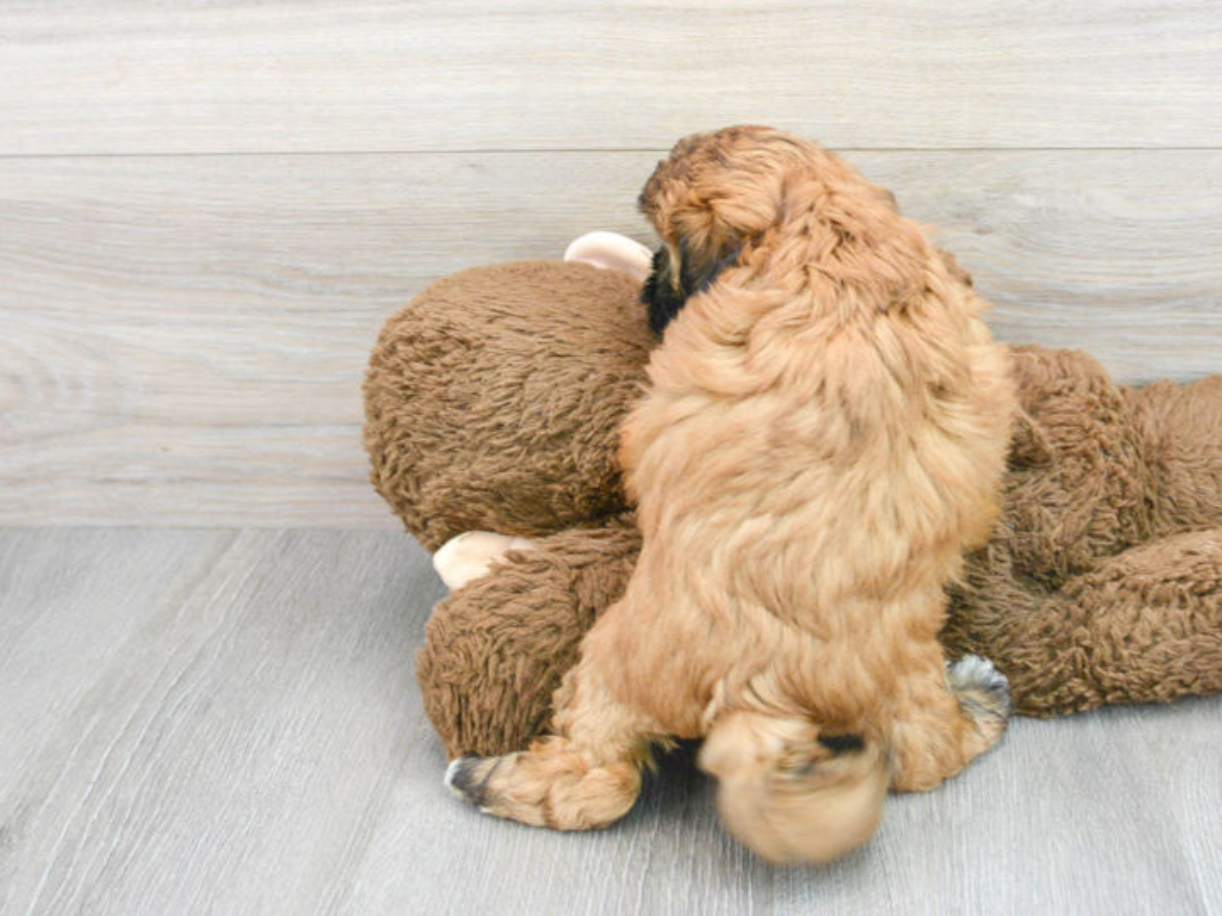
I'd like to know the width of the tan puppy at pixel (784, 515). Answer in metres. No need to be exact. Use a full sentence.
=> The tan puppy at pixel (784, 515) has a width of 0.16 meters.
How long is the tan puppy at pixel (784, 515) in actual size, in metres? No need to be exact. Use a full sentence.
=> Lengthwise, the tan puppy at pixel (784, 515) comes in at around 0.30 meters.
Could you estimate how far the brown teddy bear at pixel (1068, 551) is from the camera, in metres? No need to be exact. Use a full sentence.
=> By my estimate, the brown teddy bear at pixel (1068, 551) is 0.84 meters from the camera.
